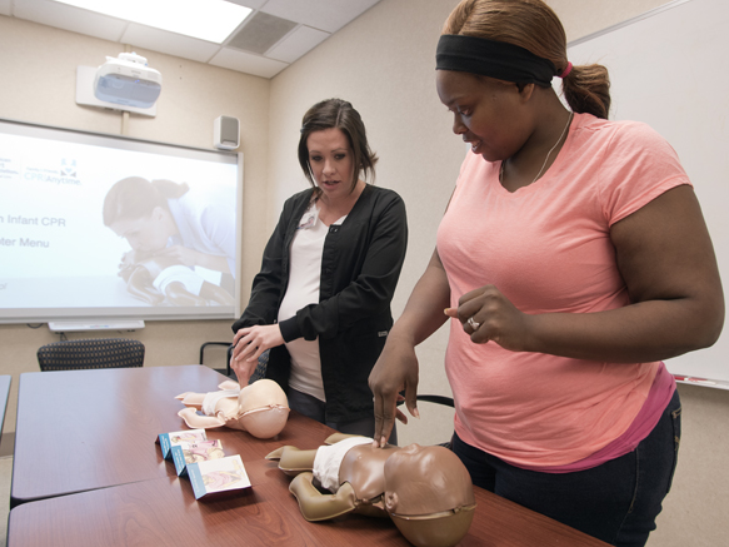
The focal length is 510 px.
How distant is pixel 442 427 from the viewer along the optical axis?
111 inches

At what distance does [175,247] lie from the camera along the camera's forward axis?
4.21 metres

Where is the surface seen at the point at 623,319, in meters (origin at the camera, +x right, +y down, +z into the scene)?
(0.34, 0.06, 0.69)

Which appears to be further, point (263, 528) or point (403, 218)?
point (403, 218)

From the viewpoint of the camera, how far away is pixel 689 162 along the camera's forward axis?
1806 mm

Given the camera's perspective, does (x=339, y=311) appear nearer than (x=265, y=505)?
No

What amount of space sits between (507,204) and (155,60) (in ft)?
13.7

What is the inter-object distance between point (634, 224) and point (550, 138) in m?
0.21

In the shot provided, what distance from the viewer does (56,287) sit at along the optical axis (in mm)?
3728

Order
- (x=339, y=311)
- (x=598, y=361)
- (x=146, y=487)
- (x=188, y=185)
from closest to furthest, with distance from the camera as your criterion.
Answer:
(x=598, y=361) → (x=146, y=487) → (x=339, y=311) → (x=188, y=185)

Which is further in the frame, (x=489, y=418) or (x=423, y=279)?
(x=423, y=279)

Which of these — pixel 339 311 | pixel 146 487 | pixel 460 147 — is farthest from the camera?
pixel 460 147

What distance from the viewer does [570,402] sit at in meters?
0.77

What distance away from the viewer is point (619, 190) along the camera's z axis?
2.34 feet

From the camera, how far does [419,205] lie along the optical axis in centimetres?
300

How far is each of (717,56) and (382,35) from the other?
2061 mm

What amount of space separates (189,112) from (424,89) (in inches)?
90.1

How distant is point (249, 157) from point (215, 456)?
13.1 ft

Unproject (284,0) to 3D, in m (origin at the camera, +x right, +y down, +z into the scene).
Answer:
(-0.52, -1.76, 3.31)

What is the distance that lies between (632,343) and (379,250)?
0.89m

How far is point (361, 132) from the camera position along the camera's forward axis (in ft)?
5.25

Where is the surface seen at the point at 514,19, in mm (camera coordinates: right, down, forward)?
(223, -377, 764)

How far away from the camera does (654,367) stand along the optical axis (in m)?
0.81
